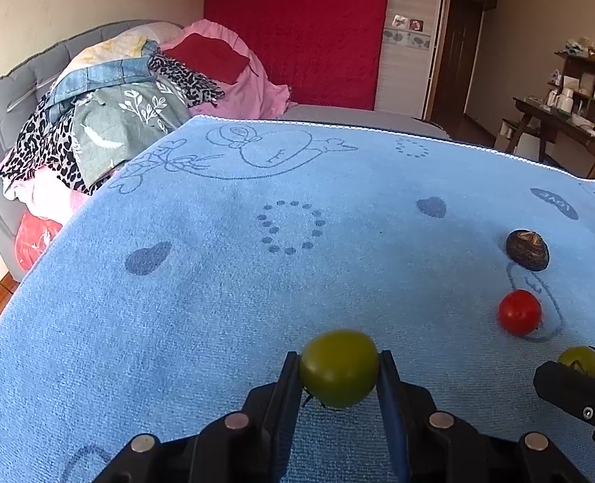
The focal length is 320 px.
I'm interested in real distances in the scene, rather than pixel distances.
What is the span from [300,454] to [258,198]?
0.205m

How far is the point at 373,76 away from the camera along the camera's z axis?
8.719 ft

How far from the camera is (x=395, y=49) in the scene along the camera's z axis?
2732 millimetres

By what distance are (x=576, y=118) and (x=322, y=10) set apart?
2.286 m

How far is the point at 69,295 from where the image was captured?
174mm

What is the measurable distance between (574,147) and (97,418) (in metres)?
2.970

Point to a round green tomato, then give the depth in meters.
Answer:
(339,377), 0.100 meters

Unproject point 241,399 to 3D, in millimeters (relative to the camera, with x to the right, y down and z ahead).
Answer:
(-27, 70, 130)

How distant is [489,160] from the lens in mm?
406

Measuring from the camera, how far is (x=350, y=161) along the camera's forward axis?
333 mm

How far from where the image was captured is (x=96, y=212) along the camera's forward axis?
0.817 ft

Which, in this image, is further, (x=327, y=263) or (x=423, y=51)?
(x=423, y=51)

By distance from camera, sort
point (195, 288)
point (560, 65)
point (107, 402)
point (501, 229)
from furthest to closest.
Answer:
point (560, 65)
point (501, 229)
point (195, 288)
point (107, 402)

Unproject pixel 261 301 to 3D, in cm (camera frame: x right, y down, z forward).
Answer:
(-2.1, 3.4, 17.8)

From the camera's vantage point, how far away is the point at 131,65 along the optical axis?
2.849ft

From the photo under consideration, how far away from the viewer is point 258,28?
256.7 centimetres

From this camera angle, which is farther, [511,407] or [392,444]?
[511,407]

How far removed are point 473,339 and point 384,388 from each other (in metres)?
0.097
